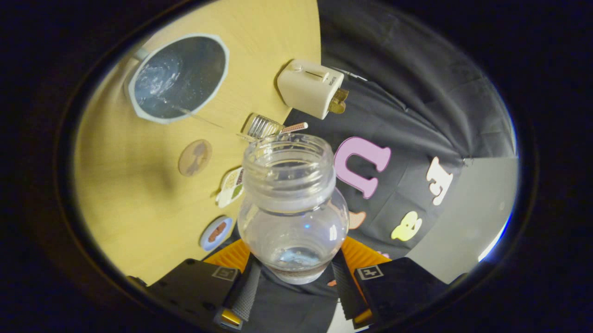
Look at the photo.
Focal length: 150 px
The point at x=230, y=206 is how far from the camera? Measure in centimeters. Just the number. 56.1
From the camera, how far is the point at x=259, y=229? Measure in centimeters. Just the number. 7.9
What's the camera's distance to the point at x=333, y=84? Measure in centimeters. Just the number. 31.8
